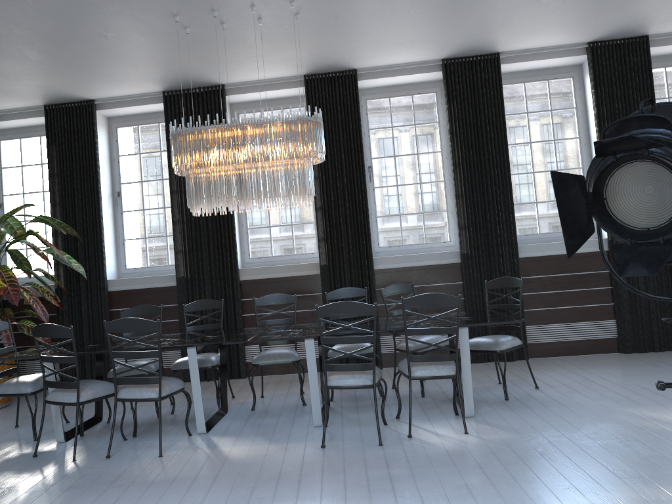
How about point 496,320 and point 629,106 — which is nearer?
point 496,320

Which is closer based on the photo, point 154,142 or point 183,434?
point 183,434

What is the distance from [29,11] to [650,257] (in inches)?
185

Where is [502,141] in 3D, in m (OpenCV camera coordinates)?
(1.79, -0.94, 6.26)

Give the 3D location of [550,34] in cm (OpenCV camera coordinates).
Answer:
(217, -196, 587)

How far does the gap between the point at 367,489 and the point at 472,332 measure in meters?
3.39

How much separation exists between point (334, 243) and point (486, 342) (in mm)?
2193

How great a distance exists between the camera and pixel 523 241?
6.59 meters

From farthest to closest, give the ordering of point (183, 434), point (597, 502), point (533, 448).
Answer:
point (183, 434), point (533, 448), point (597, 502)

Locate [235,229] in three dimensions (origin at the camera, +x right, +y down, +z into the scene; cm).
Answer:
(-117, 1, 680)

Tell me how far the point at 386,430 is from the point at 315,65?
3.85 meters

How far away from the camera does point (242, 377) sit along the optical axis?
6437 mm

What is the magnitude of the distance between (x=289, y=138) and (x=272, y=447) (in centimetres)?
227

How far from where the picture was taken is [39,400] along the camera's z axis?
6.18 metres

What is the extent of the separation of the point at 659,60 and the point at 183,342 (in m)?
5.91

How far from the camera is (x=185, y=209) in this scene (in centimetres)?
658

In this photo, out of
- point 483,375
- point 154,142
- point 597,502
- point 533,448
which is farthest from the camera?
point 154,142

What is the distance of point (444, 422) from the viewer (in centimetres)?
419

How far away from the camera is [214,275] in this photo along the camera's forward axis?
21.3ft

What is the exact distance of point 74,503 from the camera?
324cm

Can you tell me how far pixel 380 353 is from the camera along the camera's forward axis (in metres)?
6.30

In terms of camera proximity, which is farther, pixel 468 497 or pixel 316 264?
pixel 316 264

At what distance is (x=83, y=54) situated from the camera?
5.36 m
